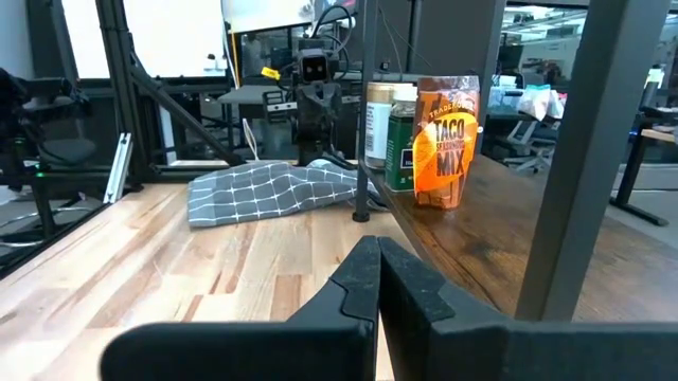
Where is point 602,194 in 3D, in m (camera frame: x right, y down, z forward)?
(0.089, 0.001, 0.118)

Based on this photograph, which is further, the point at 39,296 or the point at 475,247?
the point at 39,296

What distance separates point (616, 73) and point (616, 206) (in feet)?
11.938

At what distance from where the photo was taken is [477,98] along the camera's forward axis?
329mm

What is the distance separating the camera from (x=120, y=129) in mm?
686

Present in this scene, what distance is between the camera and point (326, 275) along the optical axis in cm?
42.8

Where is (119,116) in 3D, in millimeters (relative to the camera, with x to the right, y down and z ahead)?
(-447, -149, 675)

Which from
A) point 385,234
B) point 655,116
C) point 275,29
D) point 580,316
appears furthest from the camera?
point 275,29

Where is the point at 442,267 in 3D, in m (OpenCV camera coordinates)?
(0.069, 0.053, 0.243)

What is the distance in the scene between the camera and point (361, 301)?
0.064 m

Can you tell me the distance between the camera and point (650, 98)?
9.785 feet

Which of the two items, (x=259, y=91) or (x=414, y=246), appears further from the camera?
(x=259, y=91)

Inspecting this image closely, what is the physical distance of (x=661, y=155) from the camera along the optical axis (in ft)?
11.738

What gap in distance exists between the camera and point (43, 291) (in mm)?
384

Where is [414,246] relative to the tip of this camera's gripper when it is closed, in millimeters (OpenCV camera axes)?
(48, 27, 179)

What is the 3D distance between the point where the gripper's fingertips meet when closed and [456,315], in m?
0.051

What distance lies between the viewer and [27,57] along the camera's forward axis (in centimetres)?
218.0

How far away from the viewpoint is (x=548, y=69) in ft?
11.756

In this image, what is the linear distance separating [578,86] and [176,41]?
126.87 inches

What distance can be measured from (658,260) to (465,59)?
1428mm

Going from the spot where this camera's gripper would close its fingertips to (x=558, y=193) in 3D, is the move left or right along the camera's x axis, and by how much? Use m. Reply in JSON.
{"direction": "right", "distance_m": 0.067}

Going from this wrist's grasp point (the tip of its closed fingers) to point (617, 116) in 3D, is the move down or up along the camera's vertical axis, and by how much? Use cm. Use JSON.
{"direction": "up", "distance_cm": 4.3}

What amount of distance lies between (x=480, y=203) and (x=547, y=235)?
0.771 ft

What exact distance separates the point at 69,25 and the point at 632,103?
2.864 metres

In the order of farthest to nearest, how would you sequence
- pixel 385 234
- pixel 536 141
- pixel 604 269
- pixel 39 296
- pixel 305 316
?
pixel 536 141
pixel 385 234
pixel 39 296
pixel 604 269
pixel 305 316

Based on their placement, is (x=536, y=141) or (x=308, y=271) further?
(x=536, y=141)

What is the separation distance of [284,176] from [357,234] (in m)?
0.180
